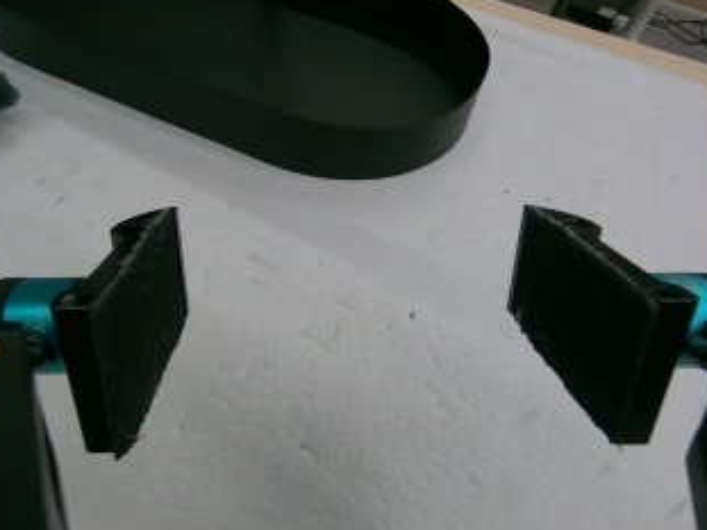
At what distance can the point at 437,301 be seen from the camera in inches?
7.65

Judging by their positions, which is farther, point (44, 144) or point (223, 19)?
point (223, 19)

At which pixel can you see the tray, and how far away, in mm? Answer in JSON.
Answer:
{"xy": [283, 119], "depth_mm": 205}

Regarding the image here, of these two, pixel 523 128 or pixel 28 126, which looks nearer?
pixel 28 126

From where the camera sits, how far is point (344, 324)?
18.1 centimetres

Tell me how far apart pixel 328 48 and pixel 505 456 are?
0.237 metres

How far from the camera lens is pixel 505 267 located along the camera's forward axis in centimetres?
21.1

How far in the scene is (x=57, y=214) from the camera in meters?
0.188

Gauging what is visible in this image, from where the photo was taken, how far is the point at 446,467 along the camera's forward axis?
0.156 metres

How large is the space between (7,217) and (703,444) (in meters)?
0.221

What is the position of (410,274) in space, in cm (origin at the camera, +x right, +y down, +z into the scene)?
(2.2, 0.4, 20.0)

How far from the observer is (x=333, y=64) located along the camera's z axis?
0.926 ft

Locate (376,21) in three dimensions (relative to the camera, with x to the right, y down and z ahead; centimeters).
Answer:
(1.4, -15.1, 30.9)

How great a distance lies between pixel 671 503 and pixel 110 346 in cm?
17.4

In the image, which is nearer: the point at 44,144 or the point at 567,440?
the point at 567,440

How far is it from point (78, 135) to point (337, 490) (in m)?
0.189

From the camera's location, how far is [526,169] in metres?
0.253

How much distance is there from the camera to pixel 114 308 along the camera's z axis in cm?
7.5
